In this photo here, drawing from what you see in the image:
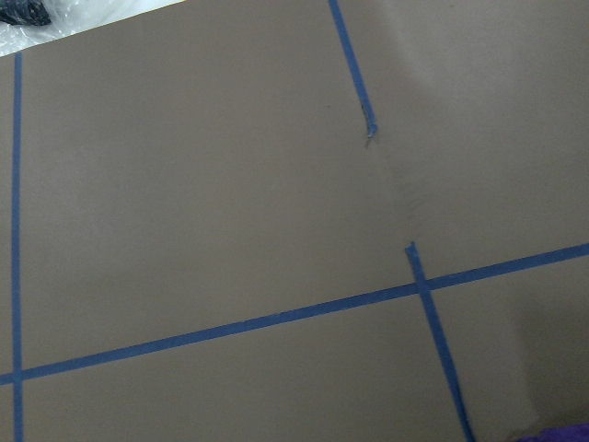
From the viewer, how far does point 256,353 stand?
39.2 cm

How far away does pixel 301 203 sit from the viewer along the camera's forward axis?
0.424 meters

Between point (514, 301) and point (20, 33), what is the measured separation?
2.607 feet

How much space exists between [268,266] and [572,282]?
0.267 m

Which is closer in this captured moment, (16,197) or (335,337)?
(335,337)

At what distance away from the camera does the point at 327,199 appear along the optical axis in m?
0.421

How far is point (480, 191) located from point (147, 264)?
332mm

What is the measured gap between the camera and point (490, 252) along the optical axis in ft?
1.254

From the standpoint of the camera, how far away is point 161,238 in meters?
0.438

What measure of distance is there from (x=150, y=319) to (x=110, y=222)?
0.379 ft

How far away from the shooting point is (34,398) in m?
0.414

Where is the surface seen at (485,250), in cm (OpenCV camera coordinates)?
(17.1, 2.4, 38.3)

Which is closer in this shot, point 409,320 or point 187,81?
point 409,320

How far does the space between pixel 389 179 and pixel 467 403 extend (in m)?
0.208

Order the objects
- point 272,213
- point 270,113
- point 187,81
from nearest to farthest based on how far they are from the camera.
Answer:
point 272,213 → point 270,113 → point 187,81

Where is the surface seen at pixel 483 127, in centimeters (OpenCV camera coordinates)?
(18.3, -9.3, 41.5)

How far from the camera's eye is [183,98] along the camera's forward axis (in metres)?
0.483

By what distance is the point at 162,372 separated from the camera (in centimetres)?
40.1

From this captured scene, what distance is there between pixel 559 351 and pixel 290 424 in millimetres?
233

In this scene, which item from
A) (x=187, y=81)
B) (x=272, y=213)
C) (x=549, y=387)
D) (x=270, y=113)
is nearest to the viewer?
(x=549, y=387)

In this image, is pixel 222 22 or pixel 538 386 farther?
pixel 222 22

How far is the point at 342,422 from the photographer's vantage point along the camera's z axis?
36.4 centimetres

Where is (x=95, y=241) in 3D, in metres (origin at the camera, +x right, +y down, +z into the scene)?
(-0.210, 0.019, 0.450)
